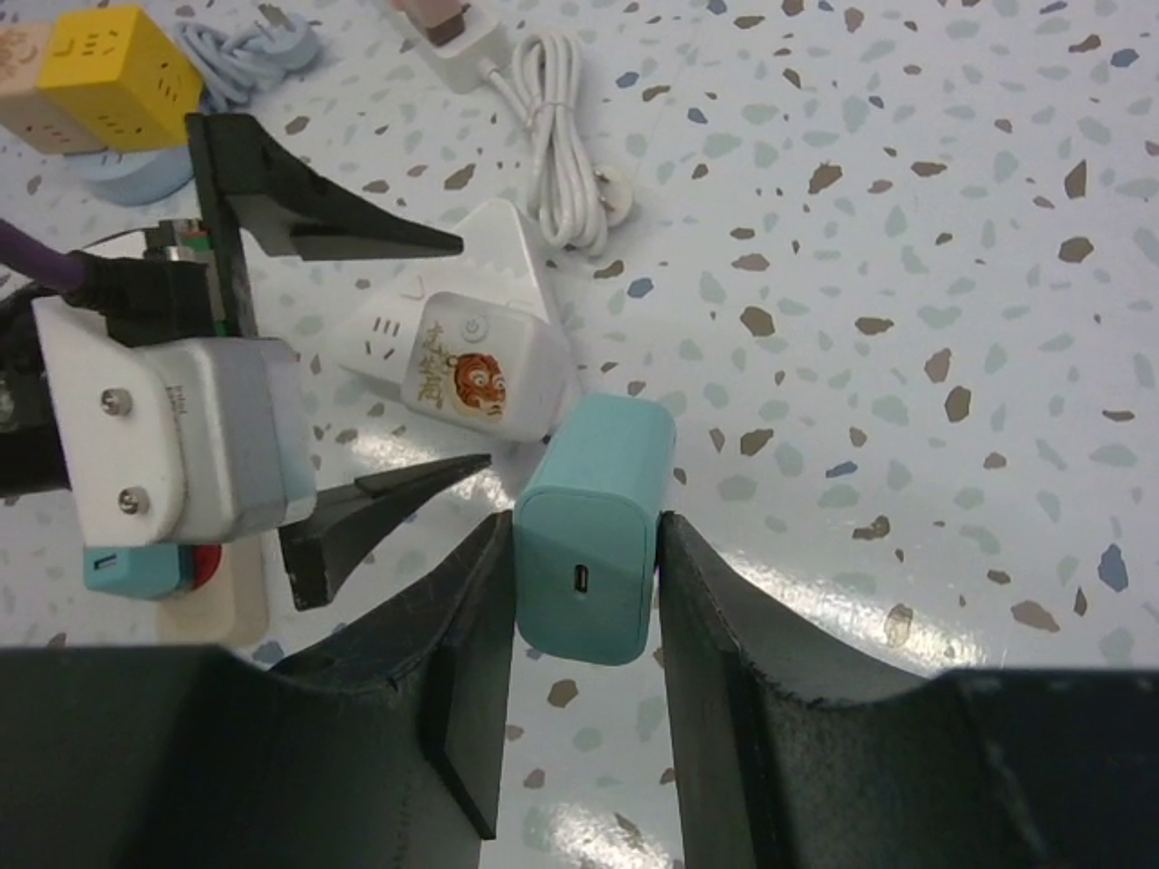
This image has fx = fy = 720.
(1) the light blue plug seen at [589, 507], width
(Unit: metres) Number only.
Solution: 0.026
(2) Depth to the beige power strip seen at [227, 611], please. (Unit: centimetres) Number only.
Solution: 36.6
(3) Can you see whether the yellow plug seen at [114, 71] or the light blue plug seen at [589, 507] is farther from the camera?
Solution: yellow plug
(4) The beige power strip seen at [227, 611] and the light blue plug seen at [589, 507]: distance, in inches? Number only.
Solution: 12.3
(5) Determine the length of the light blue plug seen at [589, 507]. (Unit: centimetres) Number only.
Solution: 5.6
